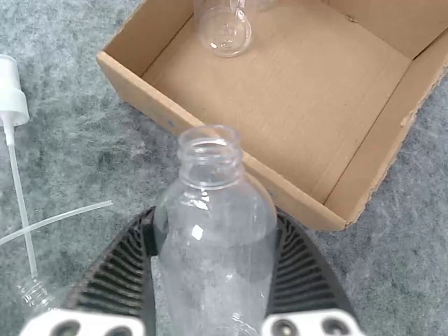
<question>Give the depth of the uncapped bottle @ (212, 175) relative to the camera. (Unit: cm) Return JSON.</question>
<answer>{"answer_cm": 11.0}</answer>
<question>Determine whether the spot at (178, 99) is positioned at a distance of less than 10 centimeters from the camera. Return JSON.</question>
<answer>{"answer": false}</answer>
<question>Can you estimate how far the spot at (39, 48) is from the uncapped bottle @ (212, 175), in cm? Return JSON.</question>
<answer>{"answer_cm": 19.6}</answer>
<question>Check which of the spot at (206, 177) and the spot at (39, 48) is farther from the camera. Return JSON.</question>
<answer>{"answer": "spot at (39, 48)"}</answer>
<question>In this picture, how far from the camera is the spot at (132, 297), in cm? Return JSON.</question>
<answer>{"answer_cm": 8.9}</answer>
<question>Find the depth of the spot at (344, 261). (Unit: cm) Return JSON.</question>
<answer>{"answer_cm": 20.8}</answer>
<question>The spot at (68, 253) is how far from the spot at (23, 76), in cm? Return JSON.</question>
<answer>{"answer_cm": 12.8}</answer>
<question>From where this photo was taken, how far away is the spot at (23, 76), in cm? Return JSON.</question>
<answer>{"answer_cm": 22.1}</answer>
